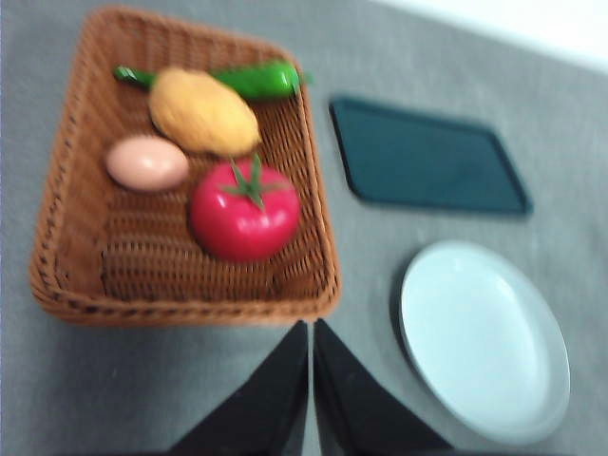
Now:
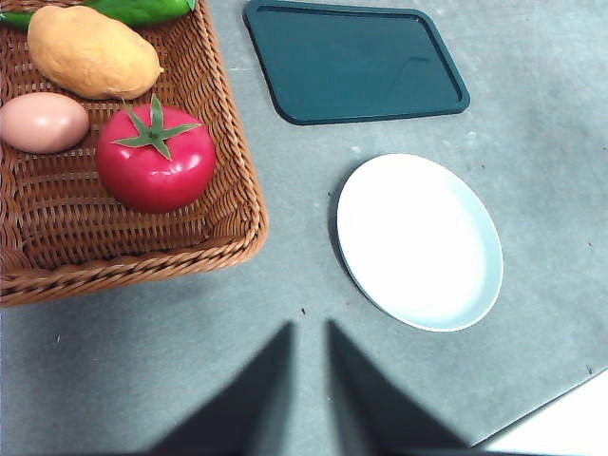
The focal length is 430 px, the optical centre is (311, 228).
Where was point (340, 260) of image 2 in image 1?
[399, 341]
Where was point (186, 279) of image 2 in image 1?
[248, 334]
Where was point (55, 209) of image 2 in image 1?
[139, 245]
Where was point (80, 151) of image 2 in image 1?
[172, 197]
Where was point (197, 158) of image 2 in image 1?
[284, 215]
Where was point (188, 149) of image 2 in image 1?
[278, 206]
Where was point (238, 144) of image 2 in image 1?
[321, 210]
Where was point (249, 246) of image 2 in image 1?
[322, 306]
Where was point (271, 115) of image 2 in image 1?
[343, 191]
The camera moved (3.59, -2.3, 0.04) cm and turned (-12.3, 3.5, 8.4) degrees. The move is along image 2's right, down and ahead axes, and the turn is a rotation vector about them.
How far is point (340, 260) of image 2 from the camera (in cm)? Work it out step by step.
Match in image 1: (399, 341)
Lens distortion: small
Corrected for the turn = (399, 341) rotated by (12.3, -3.5, -8.4) degrees = (378, 234)
Shift in x = 378 - 340 = 38 px
Pixels from centre = 378 - 311 = 67 px
Depth = (focal length * move right - pixels from centre * move ahead) / shift = (430 * 3.59 - 67 * 0.04) / 38 = (1543.7 - 2.68) / 38 = 1541.02 / 38 = 40.6 cm
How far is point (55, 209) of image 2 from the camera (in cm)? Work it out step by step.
Match in image 1: (139, 245)
Lens distortion: small
Corrected for the turn = (139, 245) rotated by (12.3, -3.5, -8.4) degrees = (104, 180)
Shift in x = 104 - 55 = 49 px
Pixels from centre = 104 - 311 = -207 px
Depth = (focal length * move right - pixels from centre * move ahead) / shift = (430 * 3.59 - (-207) * 0.04) / 49 = (1543.7 - (-8.28)) / 49 = 1551.98 / 49 = 31.7 cm
